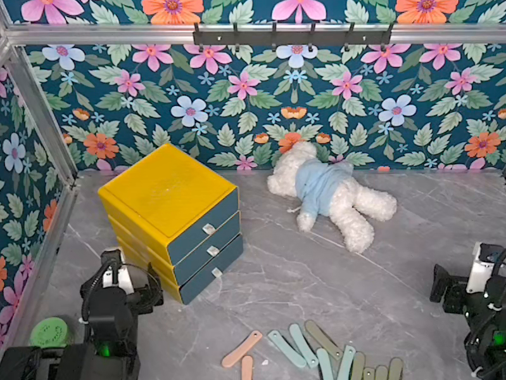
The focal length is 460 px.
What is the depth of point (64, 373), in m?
0.489
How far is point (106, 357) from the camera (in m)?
0.637
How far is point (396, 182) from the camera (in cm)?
121.9
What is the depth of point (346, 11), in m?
0.929
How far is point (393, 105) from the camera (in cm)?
111.4
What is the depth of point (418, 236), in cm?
109.9
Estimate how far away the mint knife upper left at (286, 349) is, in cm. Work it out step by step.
Real size ≈ 9.5 cm
Edges: (269, 331), (303, 367)
Apparent size = √((303 − 269)² + (367 − 331)²) = 50 px
Depth = focal length × real size ÷ apparent size = 460 × 9.5 ÷ 50 = 87.4 cm
